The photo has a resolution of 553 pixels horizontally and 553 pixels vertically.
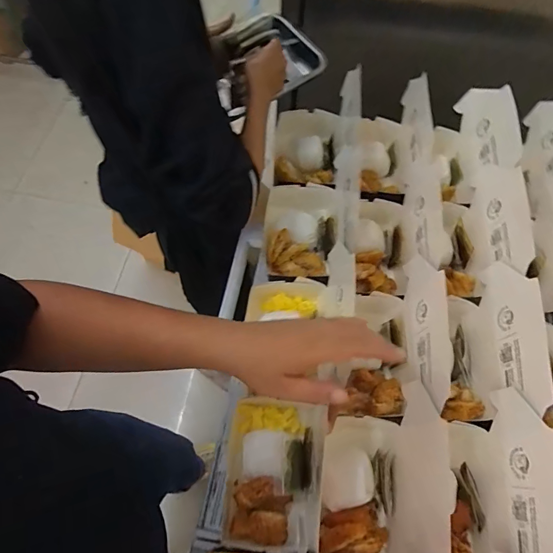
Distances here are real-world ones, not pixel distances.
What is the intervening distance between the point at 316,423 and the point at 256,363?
0.882 feet

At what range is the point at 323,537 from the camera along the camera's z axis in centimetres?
49.9

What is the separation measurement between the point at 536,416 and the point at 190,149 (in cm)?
54.0

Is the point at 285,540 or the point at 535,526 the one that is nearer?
the point at 535,526

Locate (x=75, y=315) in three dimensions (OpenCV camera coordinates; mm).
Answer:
(-197, 38, 387)

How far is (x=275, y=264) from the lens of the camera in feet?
2.277

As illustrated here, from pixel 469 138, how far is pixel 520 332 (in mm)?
431

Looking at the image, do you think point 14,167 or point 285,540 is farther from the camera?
point 14,167

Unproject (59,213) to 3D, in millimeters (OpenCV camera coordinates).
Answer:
(-957, -274, 1762)

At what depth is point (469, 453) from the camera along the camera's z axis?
0.544 m

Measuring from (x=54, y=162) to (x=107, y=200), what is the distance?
131.0 centimetres

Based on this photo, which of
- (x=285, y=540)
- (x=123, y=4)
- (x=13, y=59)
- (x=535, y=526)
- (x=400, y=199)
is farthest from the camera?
(x=13, y=59)

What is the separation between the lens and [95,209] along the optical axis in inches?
69.35

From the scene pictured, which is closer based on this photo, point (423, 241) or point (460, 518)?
point (460, 518)

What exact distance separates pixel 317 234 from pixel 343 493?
42.0 centimetres

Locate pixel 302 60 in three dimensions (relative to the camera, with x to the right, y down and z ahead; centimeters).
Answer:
(5.3, -43.9, 81.4)

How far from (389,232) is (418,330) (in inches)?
8.88

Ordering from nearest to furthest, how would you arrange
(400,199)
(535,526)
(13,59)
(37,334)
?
(37,334) < (535,526) < (400,199) < (13,59)

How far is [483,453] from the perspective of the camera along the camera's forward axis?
53.0 centimetres

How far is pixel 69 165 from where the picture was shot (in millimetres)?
1786

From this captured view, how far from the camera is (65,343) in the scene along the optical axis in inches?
15.50

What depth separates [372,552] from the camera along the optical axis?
0.493 m

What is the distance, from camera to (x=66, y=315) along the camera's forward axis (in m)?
0.384
